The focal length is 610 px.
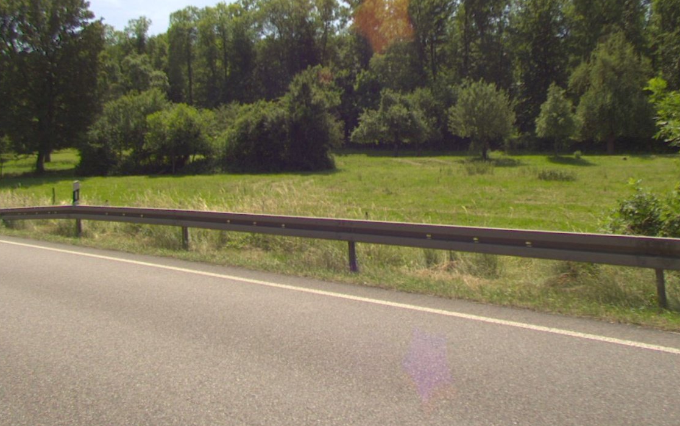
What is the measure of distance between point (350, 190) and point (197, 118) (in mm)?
23178

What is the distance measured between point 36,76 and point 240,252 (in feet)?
164

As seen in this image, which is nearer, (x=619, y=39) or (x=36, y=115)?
(x=36, y=115)

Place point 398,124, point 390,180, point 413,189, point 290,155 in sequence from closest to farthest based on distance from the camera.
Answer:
point 413,189 < point 390,180 < point 290,155 < point 398,124

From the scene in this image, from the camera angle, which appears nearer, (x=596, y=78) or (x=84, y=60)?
(x=84, y=60)

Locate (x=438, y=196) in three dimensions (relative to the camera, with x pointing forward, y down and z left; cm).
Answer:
(3119, -86, -505)

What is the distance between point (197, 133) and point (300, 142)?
30.0ft

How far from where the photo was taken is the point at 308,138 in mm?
51108

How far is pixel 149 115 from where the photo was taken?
5495 centimetres

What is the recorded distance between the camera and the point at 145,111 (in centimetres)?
5526

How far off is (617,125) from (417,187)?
38968 millimetres

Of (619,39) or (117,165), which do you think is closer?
(117,165)

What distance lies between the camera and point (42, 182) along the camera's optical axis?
1925 inches

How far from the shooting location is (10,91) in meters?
53.3

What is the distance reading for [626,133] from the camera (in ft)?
210

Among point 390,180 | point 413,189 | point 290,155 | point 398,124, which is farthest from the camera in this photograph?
point 398,124

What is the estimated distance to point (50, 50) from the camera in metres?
54.4

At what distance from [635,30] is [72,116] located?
67854 millimetres

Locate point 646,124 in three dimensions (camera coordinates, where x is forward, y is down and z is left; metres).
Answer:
(66.22, -9.41, -33.50)

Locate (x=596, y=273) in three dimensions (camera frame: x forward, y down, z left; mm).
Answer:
(7953, 744, -3304)

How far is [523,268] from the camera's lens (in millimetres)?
9355

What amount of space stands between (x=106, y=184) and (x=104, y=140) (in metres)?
9.19

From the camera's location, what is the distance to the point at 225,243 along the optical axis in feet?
42.7
